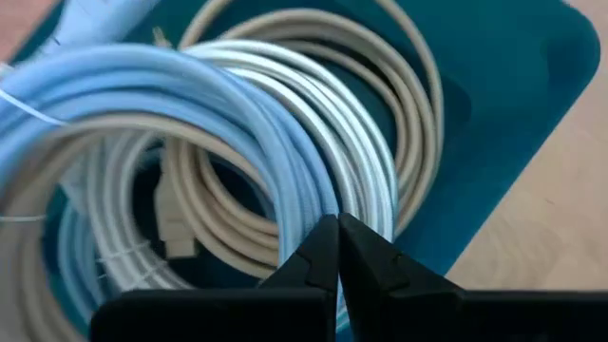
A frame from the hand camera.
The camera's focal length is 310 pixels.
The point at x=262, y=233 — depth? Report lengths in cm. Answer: approximately 12.9 cm
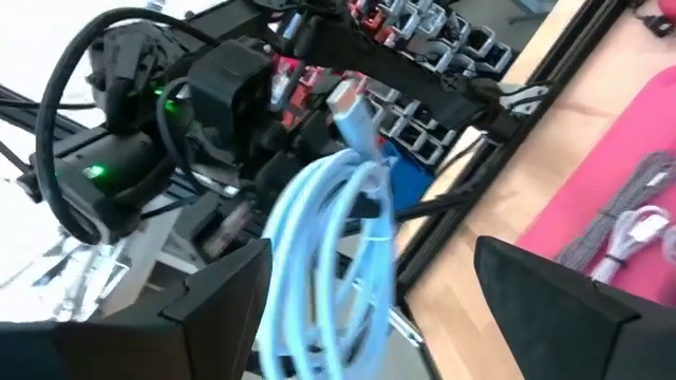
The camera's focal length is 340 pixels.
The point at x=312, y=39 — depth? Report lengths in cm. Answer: approximately 43.7 cm
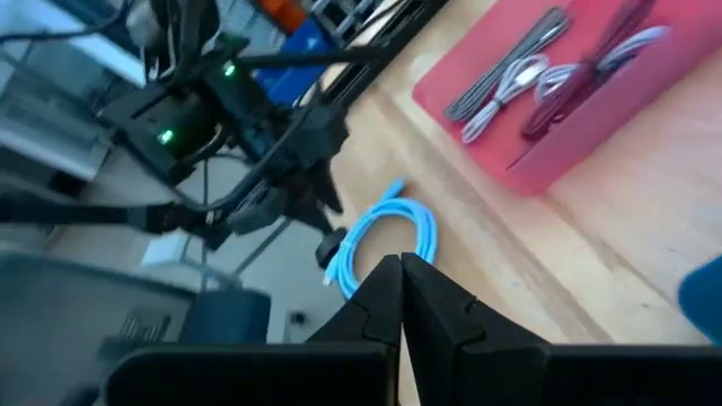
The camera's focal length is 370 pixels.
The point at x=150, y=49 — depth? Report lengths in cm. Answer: approximately 29.7 cm
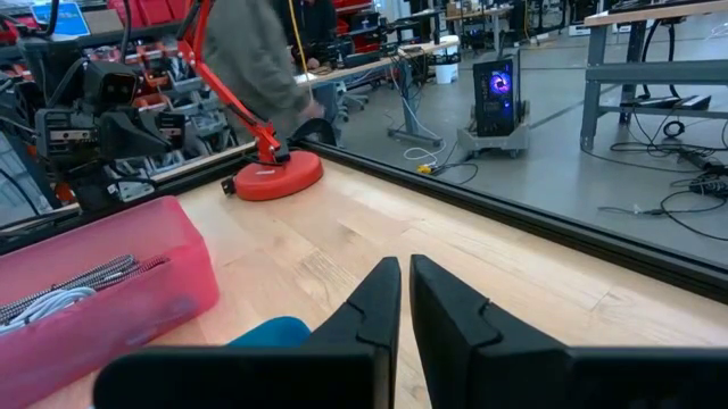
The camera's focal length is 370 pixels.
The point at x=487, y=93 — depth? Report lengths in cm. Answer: approximately 248.2 cm
